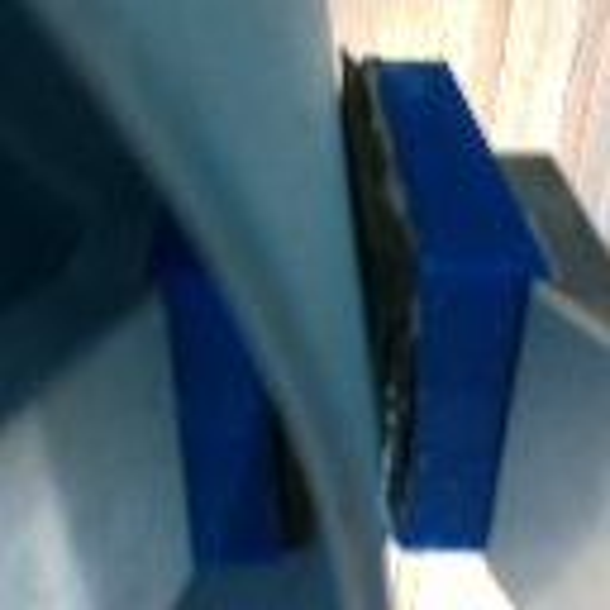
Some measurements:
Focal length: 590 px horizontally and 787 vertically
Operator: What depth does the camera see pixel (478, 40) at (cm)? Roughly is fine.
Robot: 60 cm
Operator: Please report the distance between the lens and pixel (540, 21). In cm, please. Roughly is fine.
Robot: 59 cm
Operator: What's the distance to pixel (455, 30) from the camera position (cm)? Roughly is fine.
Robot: 59 cm
